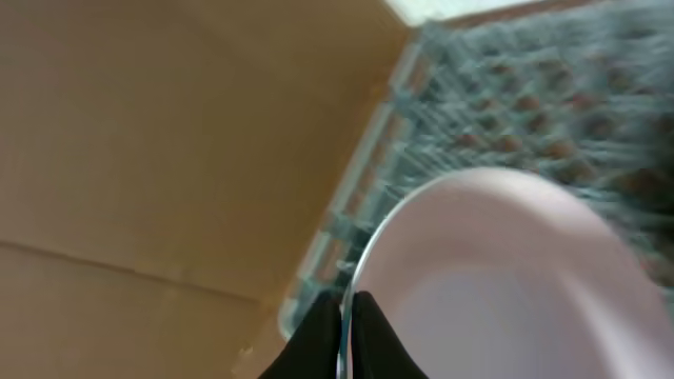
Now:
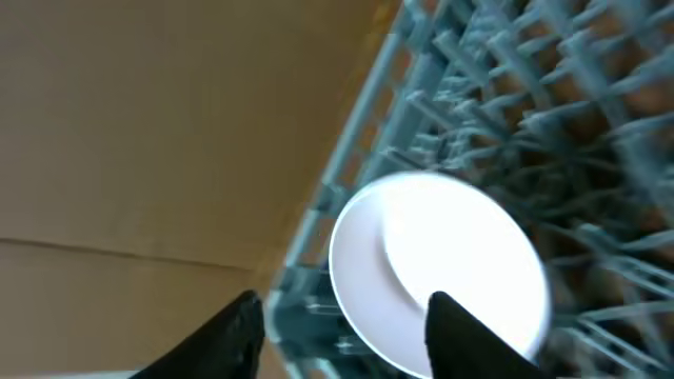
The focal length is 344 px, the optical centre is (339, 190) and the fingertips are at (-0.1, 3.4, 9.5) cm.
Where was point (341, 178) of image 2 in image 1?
[347, 209]
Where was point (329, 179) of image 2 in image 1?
[337, 208]
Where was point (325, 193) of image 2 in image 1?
[334, 219]
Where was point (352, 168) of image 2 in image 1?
[353, 203]
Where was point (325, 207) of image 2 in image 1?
[335, 231]
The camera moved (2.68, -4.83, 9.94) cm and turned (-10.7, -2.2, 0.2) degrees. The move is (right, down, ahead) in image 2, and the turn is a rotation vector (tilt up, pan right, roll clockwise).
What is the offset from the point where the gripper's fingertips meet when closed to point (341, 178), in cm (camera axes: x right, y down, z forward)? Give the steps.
Same point in image 1: (347, 209)
Lens distortion: small
Corrected for the turn = (347, 209) rotated by (10.7, 2.2, -0.2) degrees = (360, 144)
Parallax in y = 144 - 178 = -34 px
Pixels from centre = 144 - 190 = -46 px
Depth = (focal length * move down - pixels from centre * move ahead) / parallax = (344 * (-4.83) - (-46) * 9.94) / (-34) = (-1661.52 - (-457.24)) / (-34) = -1204.28 / (-34) = 35.4 cm
Right of the camera = (x - centre x) * depth / focal length = (341 - 339) * 35.4 / 344 = 0.2 cm
Down from the camera = (y - centre y) * depth / focal length = (178 - 190) * 35.4 / 344 = -1.2 cm
From the fingertips = (right, down, depth) - fingertips = (0.2, -1.2, 35.4) - (-0.1, 3.4, 9.5) = (0.3, -4.6, 25.9) cm
Is that point where the fingertips would close? no
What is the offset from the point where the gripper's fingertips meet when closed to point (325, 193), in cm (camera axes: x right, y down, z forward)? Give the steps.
Same point in image 1: (334, 219)
Lens distortion: small
Corrected for the turn = (334, 219) rotated by (10.7, 2.2, -0.2) degrees = (347, 155)
Parallax in y = 155 - 193 = -38 px
Pixels from centre = 155 - 190 = -35 px
Depth = (focal length * move down - pixels from centre * move ahead) / parallax = (344 * (-4.83) - (-35) * 9.94) / (-38) = (-1661.52 - (-347.9)) / (-38) = -1313.62 / (-38) = 34.6 cm
Right of the camera = (x - centre x) * depth / focal length = (325 - 339) * 34.6 / 344 = -1.4 cm
Down from the camera = (y - centre y) * depth / focal length = (193 - 190) * 34.6 / 344 = 0.3 cm
From the fingertips = (right, down, depth) - fingertips = (-1.4, 0.3, 34.6) - (-0.1, 3.4, 9.5) = (-1.3, -3.1, 25.1) cm
Is that point where the fingertips would close? no
